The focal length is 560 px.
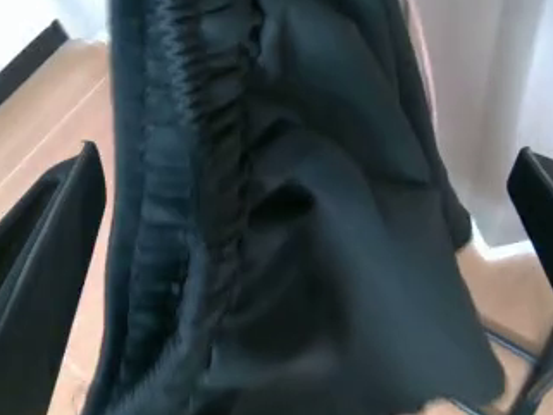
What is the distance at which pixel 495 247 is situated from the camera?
1383mm

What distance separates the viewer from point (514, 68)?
872 millimetres

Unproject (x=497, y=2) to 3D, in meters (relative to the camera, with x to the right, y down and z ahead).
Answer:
(0.318, -0.296, 0.800)

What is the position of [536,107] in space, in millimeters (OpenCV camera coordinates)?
(431, -166, 924)

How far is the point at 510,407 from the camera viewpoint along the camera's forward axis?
1.184m

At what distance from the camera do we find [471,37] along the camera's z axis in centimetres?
86.9

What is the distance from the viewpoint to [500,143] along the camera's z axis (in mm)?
1034

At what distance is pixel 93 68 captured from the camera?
1971mm

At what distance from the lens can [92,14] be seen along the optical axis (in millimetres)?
1756

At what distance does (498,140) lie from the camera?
1.034 metres

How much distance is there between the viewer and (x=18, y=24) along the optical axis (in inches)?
73.75

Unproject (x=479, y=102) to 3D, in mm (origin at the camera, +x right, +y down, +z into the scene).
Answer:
(362, -188, 994)
